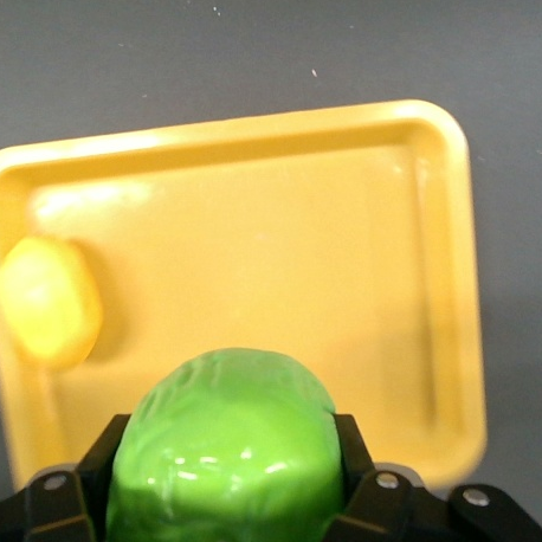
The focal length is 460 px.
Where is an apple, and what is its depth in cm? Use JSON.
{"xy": [221, 460], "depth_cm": 11.3}
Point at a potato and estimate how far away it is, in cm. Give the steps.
Position in the image: (50, 301)
Edges: (19, 241), (80, 362)
Size in the image = √((80 − 19)² + (362 − 241)²) = 136 px
Real size ≈ 8.8 cm
Depth = focal length × real size / size in the image = 460 × 8.8 / 136 = 29.8 cm
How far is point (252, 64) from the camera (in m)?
0.321
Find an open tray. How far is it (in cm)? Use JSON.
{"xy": [440, 265], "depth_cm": 32.0}
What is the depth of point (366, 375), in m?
0.342
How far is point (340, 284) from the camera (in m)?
0.335
